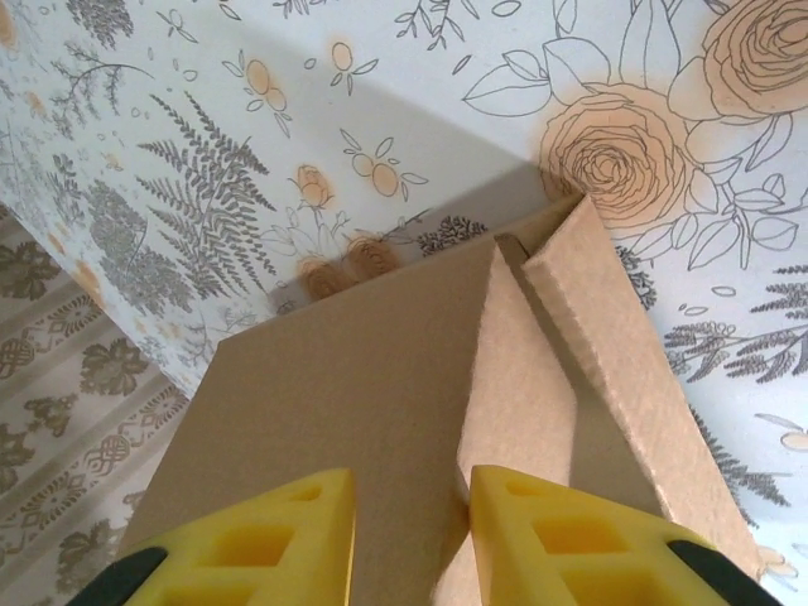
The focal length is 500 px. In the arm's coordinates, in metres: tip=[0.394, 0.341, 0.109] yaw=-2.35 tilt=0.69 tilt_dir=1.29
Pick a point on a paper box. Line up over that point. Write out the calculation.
Paper box: at (506, 350)
Spot straight below the gripper: (469, 414)
Gap right in the picture ≈ -0.003 m
Gap up in the picture ≈ -0.004 m
Picture right, in the arm's axes = (cos(yaw), sin(yaw)) = (cos(-2.35), sin(-2.35)) = (-0.703, -0.711)
Picture up, in the arm's axes = (-sin(yaw), cos(yaw)) = (0.711, -0.703)
Move = gap right × picture right + gap up × picture up = -0.003 × (-0.703, -0.711) + (-0.004) × (0.711, -0.703) = (-0.001, 0.005) m
Target = tip + move = (0.394, 0.341) + (-0.001, 0.005) = (0.393, 0.346) m
Distance to move = √((-0.001)² + 0.005²) = 0.005 m
Already lined up (within 0.02 m)? 0.005 < 0.02, so yes
